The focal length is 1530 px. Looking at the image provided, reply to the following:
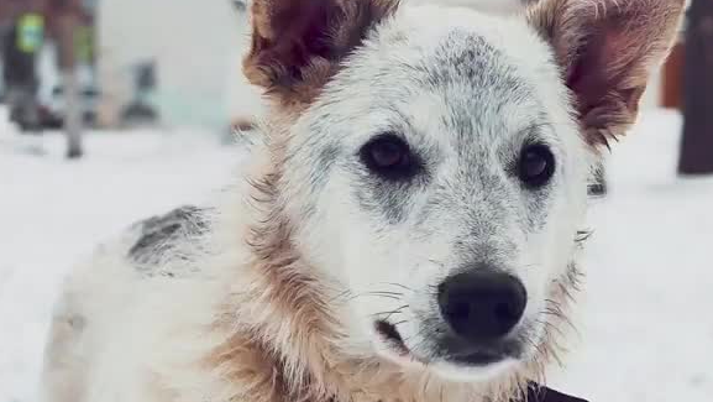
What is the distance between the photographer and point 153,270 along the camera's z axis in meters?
3.83

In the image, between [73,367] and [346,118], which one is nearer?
[346,118]

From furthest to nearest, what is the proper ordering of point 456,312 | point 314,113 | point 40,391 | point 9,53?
point 9,53
point 40,391
point 314,113
point 456,312

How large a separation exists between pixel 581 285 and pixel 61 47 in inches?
1122

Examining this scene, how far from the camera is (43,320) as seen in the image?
1059 centimetres

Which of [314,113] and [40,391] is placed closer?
[314,113]

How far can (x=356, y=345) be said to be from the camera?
320 centimetres

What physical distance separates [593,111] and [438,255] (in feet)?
2.79

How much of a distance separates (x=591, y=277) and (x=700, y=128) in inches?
368

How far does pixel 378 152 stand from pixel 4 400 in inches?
217

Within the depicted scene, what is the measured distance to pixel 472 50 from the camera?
332 cm

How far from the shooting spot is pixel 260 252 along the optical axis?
10.9 ft

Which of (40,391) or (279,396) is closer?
(279,396)

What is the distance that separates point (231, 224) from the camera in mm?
3467

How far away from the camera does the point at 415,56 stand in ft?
10.9

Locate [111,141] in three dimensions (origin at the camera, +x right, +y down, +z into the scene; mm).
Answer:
(-5700, -1373, 36308)

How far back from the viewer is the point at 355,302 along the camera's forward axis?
3.14 m

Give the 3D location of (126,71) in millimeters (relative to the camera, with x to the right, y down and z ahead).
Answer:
(-6242, -3521, 42410)

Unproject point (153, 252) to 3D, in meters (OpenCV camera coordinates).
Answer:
(-0.52, 0.13, 3.94)

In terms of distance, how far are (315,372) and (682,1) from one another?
3.97 ft

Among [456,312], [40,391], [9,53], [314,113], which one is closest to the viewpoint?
[456,312]

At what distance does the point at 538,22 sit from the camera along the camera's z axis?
3559 millimetres

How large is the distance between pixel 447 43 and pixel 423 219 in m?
0.47
